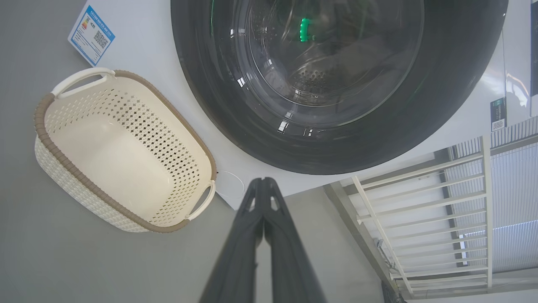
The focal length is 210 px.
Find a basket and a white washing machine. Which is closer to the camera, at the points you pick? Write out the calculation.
Basket: at (122, 152), depth ≈ 44.6 cm
White washing machine: at (324, 89), depth ≈ 39.3 cm
Compare the depths: 39.3 < 44.6
Answer: white washing machine
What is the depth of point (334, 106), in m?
0.392
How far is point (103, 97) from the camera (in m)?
0.385
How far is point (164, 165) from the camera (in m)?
0.499
